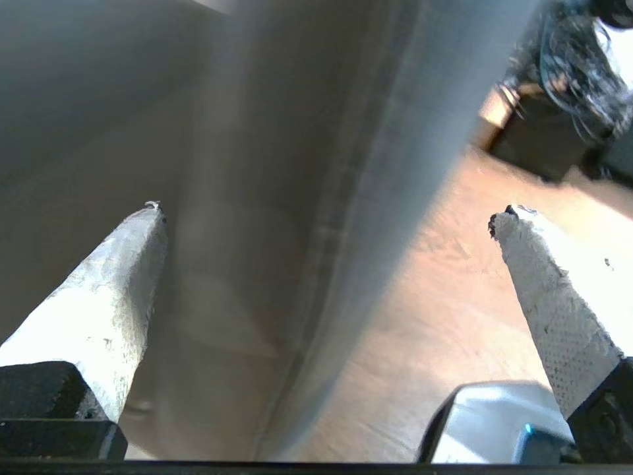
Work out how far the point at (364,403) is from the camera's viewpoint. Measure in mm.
820 mm

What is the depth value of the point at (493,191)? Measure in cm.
145.4 cm

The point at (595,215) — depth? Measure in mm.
1372 mm

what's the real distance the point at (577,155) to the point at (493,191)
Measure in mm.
283 mm

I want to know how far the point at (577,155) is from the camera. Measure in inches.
55.9 in

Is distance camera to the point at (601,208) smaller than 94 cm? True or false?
False

